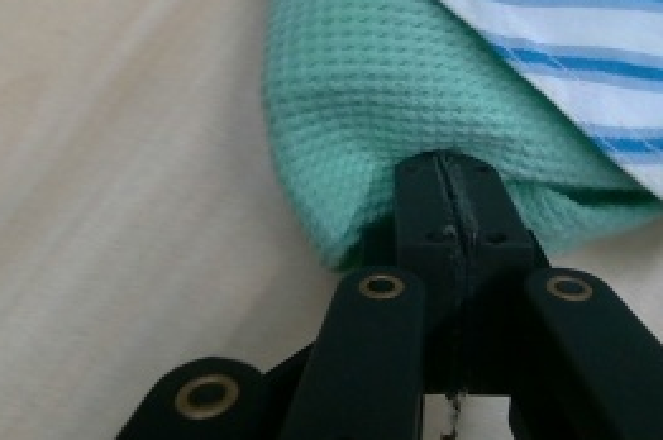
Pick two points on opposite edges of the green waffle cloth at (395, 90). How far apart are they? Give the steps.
Physical span ≈ 4.1 cm
Opposite edges: (282, 179), (472, 32)
Span in pixels = sqrt((472 - 282)^2 + (179 - 32)^2) = 240 px
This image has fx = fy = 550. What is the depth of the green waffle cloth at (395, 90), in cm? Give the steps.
Depth = focal length * physical span / span in pixels = 550 * 4.1 / 240 = 9.4 cm
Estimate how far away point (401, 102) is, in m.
0.090
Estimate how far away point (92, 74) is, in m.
0.119
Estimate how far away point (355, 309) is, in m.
0.067
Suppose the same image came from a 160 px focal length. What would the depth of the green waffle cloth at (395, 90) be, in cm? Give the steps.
Depth = focal length * physical span / span in pixels = 160 * 4.1 / 240 = 2.7 cm
